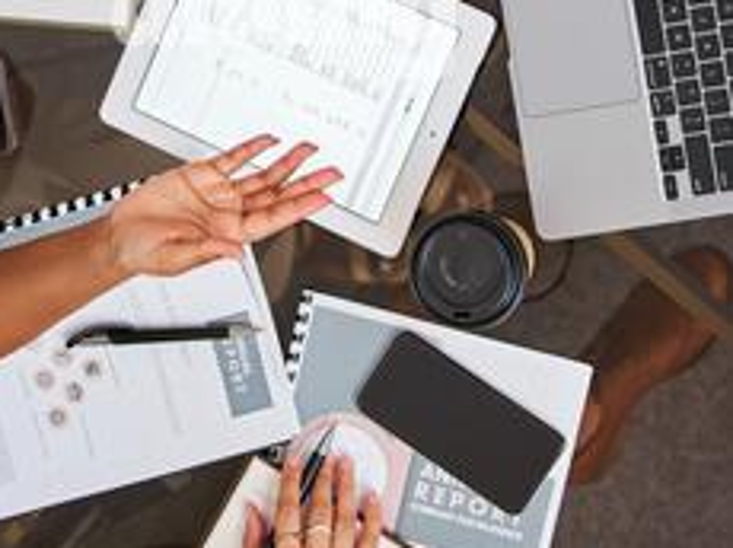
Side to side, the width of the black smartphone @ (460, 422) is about 0.2 feet.
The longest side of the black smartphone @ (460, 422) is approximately 0.4 feet.
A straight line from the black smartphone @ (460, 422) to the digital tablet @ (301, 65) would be 0.8 feet long.
